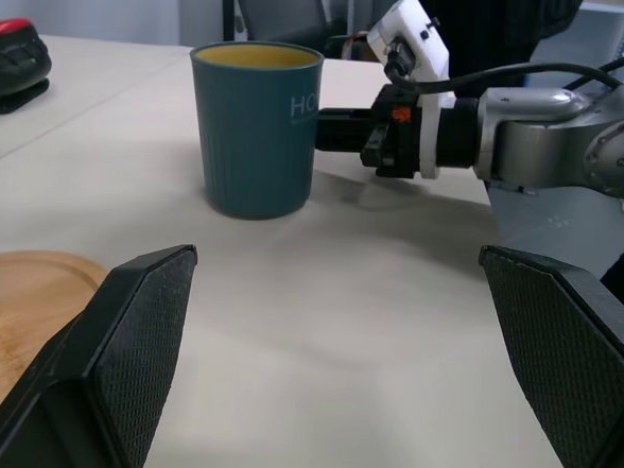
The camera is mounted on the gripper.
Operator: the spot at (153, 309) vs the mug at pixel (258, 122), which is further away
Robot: The mug at pixel (258, 122).
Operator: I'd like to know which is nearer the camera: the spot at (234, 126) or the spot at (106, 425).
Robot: The spot at (106, 425).
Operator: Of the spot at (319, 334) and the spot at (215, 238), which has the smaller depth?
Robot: The spot at (319, 334).
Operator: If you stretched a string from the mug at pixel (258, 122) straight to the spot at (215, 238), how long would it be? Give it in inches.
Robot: ~3.0 inches.
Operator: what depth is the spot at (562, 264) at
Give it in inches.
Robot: ~3.2 inches.
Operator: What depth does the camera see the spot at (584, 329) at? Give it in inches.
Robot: ~2.6 inches.
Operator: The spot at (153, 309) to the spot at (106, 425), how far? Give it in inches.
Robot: ~0.8 inches.
